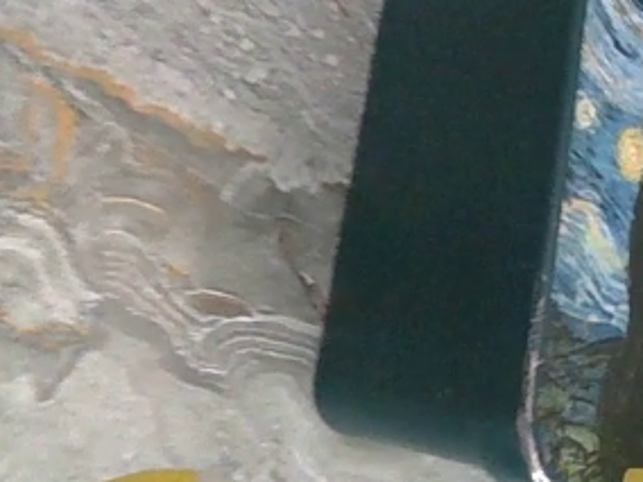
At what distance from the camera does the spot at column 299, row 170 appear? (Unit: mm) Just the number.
221
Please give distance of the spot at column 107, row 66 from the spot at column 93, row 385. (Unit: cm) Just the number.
6.8
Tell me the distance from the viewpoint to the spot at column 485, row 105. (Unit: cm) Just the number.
18.7
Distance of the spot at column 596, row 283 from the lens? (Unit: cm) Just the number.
16.8
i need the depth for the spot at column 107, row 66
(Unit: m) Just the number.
0.196
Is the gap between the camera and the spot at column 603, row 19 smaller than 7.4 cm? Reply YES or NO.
NO
